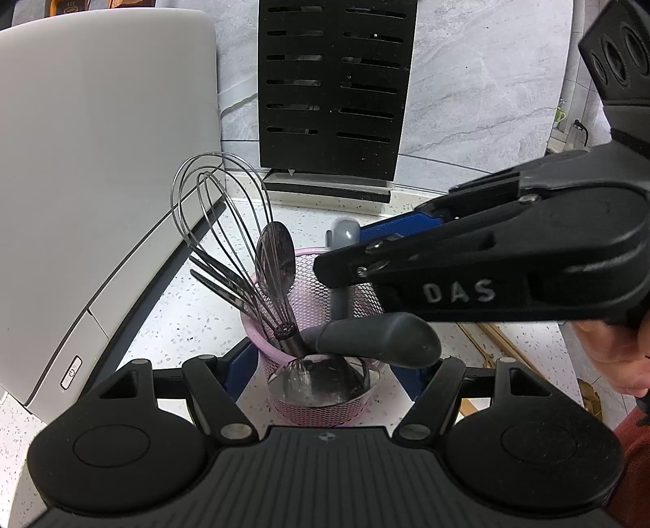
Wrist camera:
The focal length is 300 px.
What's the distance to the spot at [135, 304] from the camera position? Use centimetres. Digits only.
24.2
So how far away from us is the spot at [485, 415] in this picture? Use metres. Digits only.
0.060
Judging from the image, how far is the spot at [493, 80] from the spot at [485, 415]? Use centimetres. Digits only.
37.2
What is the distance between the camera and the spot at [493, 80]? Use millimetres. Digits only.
268
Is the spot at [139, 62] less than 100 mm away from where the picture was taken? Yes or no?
no
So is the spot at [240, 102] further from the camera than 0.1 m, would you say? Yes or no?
yes
